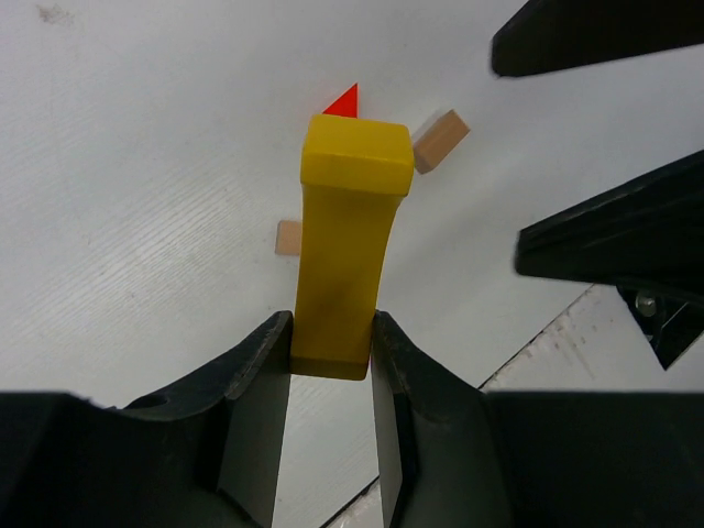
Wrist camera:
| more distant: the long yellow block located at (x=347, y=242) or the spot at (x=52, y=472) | the long yellow block located at (x=347, y=242) |
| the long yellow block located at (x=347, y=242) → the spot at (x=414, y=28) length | 33.7 centimetres |
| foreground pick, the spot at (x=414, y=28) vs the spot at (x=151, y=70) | the spot at (x=151, y=70) |
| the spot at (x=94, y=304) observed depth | 31.2 centimetres |
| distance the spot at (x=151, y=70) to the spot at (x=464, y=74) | 26.3 centimetres |
